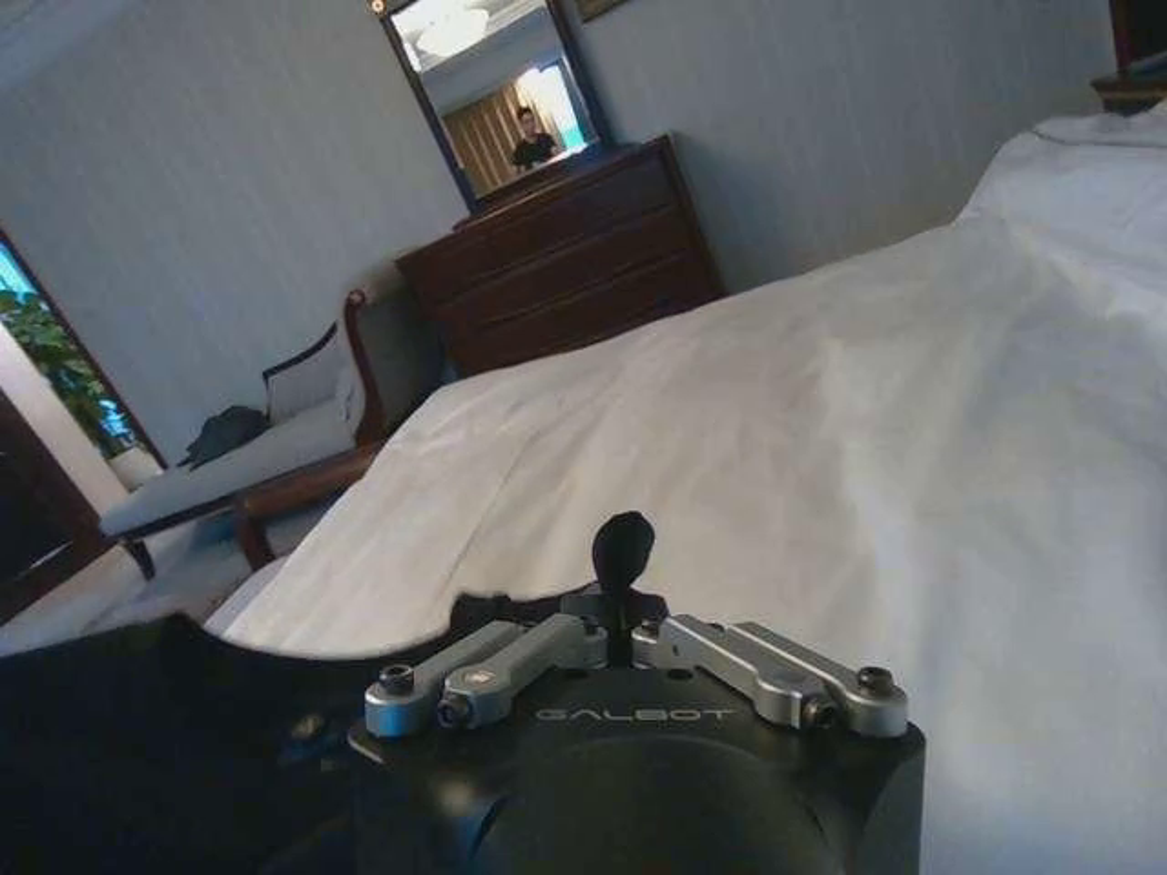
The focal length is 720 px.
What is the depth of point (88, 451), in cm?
459.6
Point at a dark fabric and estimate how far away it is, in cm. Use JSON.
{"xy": [228, 429], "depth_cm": 351.8}
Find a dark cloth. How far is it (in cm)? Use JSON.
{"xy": [529, 154], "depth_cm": 302.1}
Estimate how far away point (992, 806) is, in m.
0.305
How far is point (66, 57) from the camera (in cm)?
318.4
